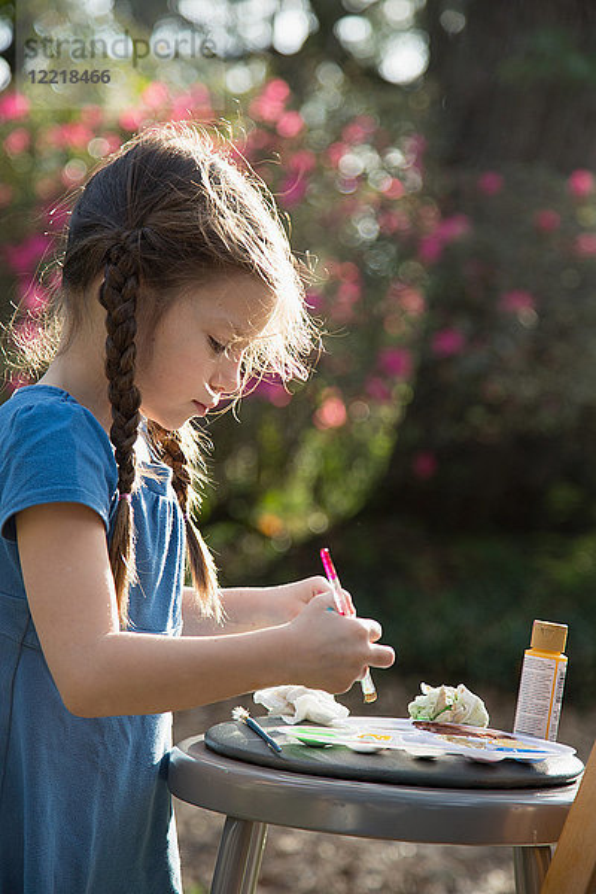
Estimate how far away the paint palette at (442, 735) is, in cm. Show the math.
Edge pixels: (280, 726), (570, 754)
Actual size ~ 34.1 cm
Apparent size = sqrt((570 - 280)**2 + (754 - 726)**2) = 291 px
Focal length ~ 1130 px
Depth = focal length * actual size / apparent size = 1130 * 34.1 / 291 = 132.4 cm
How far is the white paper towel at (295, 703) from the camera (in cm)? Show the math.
Edge pixels: (254, 703), (346, 707)
Actual size ~ 11.9 cm
Apparent size = sqrt((346 - 254)**2 + (707 - 703)**2) = 92 px
Depth = focal length * actual size / apparent size = 1130 * 11.9 / 92 = 146.2 cm
